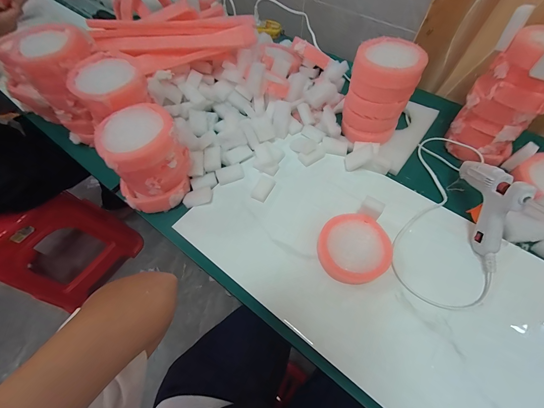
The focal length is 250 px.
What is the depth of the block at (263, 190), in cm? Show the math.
Edges: (270, 177), (256, 200)
Real span ≈ 4.6 cm
Apparent span = √((270 − 256)² + (200 − 177)²) = 27 px
Distance = focal length × real span ÷ apparent span = 250 × 4.6 ÷ 27 = 42.6 cm
